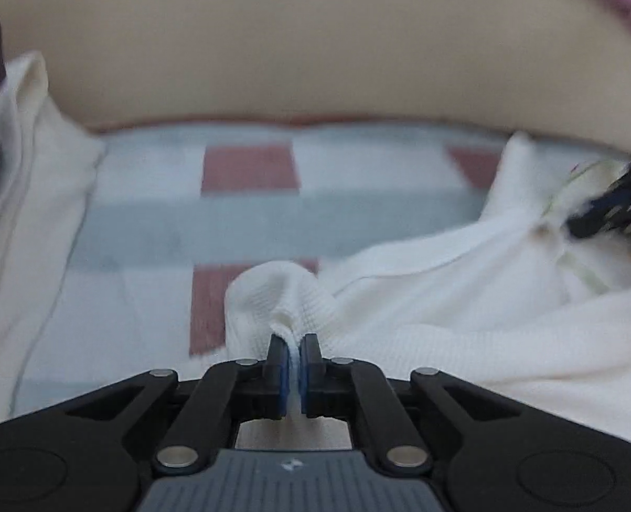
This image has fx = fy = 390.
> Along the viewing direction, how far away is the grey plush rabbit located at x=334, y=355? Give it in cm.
grey plush rabbit not found
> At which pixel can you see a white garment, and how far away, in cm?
x=469, y=306, 19.5 centimetres
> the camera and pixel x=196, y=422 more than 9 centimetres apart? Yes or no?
no
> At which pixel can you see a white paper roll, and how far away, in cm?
white paper roll not visible
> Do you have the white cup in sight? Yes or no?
no
